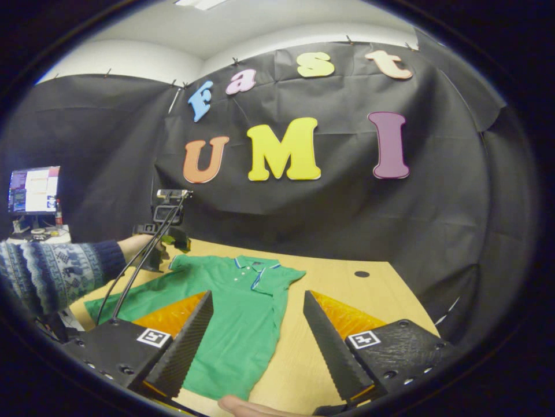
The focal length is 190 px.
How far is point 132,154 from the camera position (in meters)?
0.87

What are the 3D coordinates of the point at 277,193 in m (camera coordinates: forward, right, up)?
(0.793, 0.002, 0.072)

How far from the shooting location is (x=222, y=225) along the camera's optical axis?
910 millimetres

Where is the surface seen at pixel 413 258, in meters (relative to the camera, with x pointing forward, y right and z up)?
(0.567, 0.559, -0.217)

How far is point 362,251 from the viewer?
687mm

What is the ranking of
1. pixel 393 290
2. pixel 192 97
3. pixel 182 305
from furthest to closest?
pixel 192 97, pixel 393 290, pixel 182 305

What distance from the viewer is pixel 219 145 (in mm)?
907

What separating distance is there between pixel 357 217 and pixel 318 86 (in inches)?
27.94

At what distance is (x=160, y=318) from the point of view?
0.254ft

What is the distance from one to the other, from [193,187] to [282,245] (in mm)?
599

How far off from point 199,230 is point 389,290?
962mm

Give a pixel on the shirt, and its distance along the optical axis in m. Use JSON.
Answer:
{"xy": [236, 307], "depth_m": 0.371}

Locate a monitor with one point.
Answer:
(33,190)

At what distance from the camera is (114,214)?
0.78 meters

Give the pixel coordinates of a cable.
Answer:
(137, 273)

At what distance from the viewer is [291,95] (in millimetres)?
740

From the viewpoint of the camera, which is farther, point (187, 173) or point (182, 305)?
point (187, 173)

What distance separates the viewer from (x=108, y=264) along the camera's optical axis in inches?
9.43

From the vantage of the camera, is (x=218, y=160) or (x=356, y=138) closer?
(x=356, y=138)

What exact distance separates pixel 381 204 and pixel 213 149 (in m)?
0.88

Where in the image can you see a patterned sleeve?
(57, 269)
